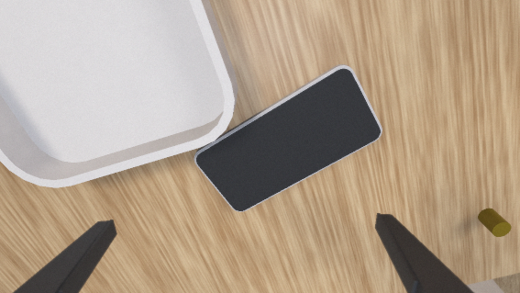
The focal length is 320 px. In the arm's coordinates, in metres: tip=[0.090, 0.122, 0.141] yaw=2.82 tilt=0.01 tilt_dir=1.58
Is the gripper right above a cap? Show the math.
Cap: at (494, 222)
Where the gripper would land: (254, 121)
Error right in the image: about 0.212 m
Error up in the image: about -0.097 m
Image right, in the arm's axes = (cos(yaw), sin(yaw)) = (cos(2.82), sin(2.82)) = (-0.949, 0.316)
Image up, in the arm's axes = (-sin(yaw), cos(yaw)) = (-0.316, -0.949)
Move = error right * image right + error up * image up = 0.212 * (-0.949, 0.316) + (-0.097) * (-0.316, -0.949) = (-0.171, 0.159) m
Goal = tip + move = (0.090, 0.122) + (-0.171, 0.159) = (-0.081, 0.281) m
Length of the move = sqrt((-0.171)^2 + 0.159^2) = 0.233 m
Lined up (within 0.02 m)? 0.233 >= 0.02, so no
